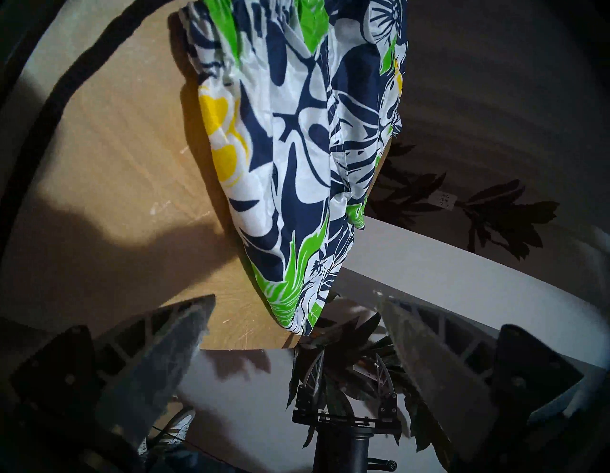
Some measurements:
Q: depth of the surface at (74,219)
Roughly is fine. Use a full sentence.
A: The camera depth at the surface at (74,219) is 69 mm.
Q: Which is further into the scene, the surface at (173,178) or the surface at (140,326)? Use a full sentence.
A: When the surface at (173,178) and the surface at (140,326) are compared by camera distance, the farther is the surface at (173,178).
Q: The surface at (160,42) further away than the surface at (173,193)? True or false?
A: False.
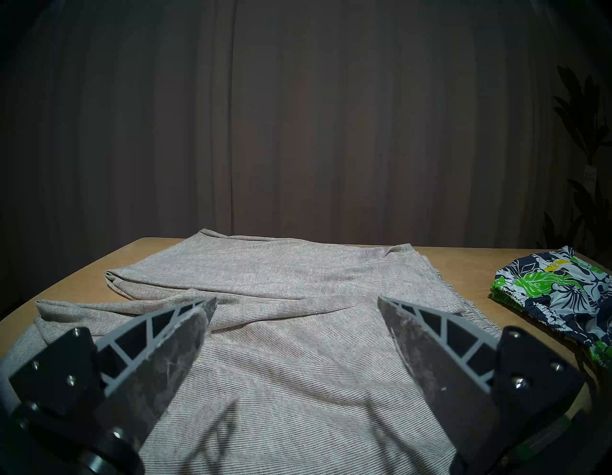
Q: depth of the surface at (307,278)
Roughly is fine. Use a full sentence.
A: The camera depth at the surface at (307,278) is 324 mm.
Q: Which is further into the scene, the surface at (342,433) or the surface at (242,218)? Use a full sentence.
A: When the surface at (342,433) and the surface at (242,218) are compared by camera distance, the farther is the surface at (242,218).
Q: The surface at (399,253) further away than the surface at (91,234)? True or false?
A: False.
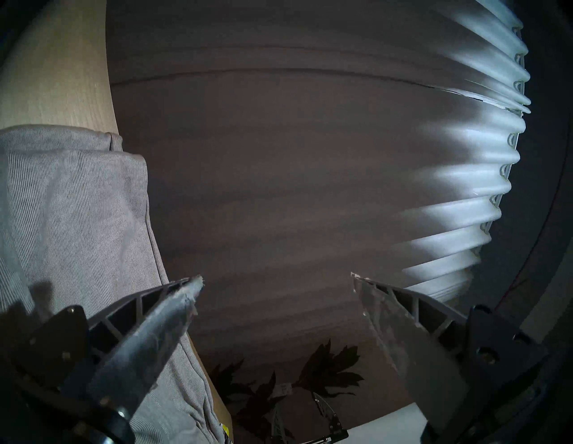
Q: depth of the surface at (305,299)
Roughly is fine. Use a full sentence.
A: The camera depth at the surface at (305,299) is 1234 mm.
Q: Which is further into the scene, the surface at (456,178) or the surface at (163,219)? Use a full sentence.
A: When the surface at (456,178) and the surface at (163,219) are compared by camera distance, the farther is the surface at (456,178).
Q: The surface at (238,172) further away than the surface at (357,406)? True or false?
A: False.
